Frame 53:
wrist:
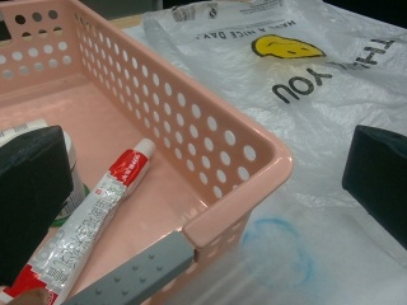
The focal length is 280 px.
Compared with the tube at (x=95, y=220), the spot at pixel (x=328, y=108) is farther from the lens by 119 millimetres.
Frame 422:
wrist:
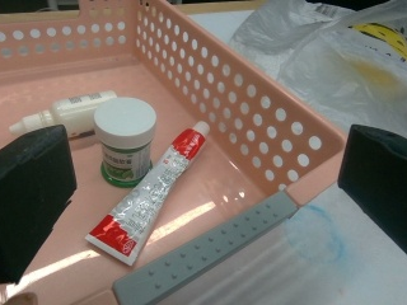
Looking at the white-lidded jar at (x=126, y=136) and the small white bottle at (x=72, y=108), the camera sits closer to the white-lidded jar.
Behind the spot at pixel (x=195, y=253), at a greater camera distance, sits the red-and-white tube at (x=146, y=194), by 91 millimetres.
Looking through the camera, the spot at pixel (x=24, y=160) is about 62 millimetres away.
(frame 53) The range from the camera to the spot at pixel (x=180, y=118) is 187 millimetres.
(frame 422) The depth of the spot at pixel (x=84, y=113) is 214 millimetres.
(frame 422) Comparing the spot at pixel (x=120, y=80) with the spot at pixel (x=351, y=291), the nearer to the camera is the spot at pixel (x=351, y=291).
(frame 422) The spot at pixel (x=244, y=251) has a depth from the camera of 192 millimetres.
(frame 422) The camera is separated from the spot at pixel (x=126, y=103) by 188 millimetres.
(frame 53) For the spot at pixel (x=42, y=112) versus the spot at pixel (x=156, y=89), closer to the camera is the spot at pixel (x=156, y=89).
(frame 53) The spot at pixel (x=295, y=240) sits 189 millimetres from the camera.
